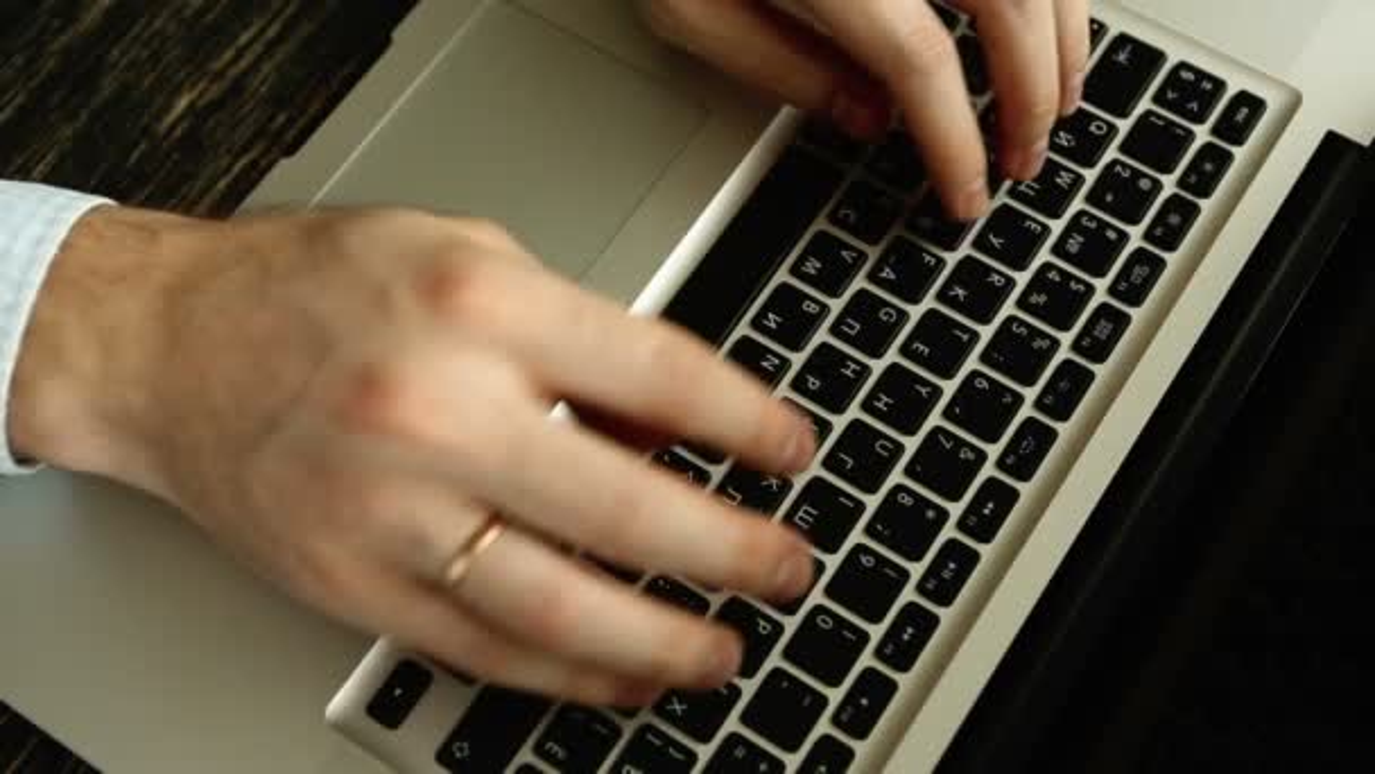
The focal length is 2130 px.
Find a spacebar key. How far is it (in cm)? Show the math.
Location: (754, 245)
Endpoints: (688, 329), (819, 159)
Apparent span = √((819 − 688)² + (329 − 159)²) = 215 px
True span ≈ 6.2 cm
Distance = focal length × true span / apparent span = 2130 × 6.2 / 215 = 61.4 cm
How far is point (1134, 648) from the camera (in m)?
0.577
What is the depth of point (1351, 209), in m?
0.606
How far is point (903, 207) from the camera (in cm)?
61.4
